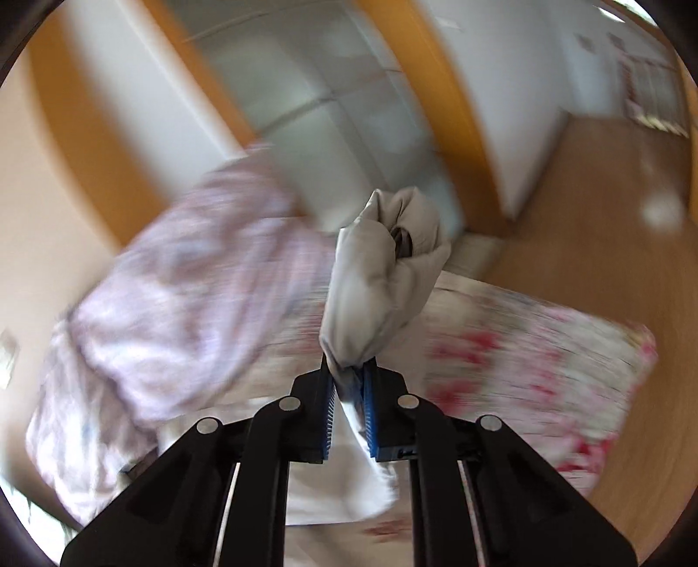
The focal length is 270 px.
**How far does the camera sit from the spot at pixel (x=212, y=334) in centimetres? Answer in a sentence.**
The camera is separated from the spot at pixel (x=212, y=334) by 41.6 cm.

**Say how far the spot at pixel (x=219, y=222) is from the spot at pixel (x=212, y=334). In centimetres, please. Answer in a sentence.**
The distance of the spot at pixel (x=219, y=222) from the spot at pixel (x=212, y=334) is about 20.1 cm.

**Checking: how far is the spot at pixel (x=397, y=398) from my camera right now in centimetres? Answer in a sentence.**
The depth of the spot at pixel (x=397, y=398) is 8.1 cm.

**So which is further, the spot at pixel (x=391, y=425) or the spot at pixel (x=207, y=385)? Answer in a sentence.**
Of the spot at pixel (x=391, y=425) and the spot at pixel (x=207, y=385), the camera is farther from the spot at pixel (x=207, y=385).

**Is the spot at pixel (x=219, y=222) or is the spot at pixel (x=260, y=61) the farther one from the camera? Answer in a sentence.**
Measured from the camera, the farther of the spot at pixel (x=219, y=222) and the spot at pixel (x=260, y=61) is the spot at pixel (x=260, y=61).

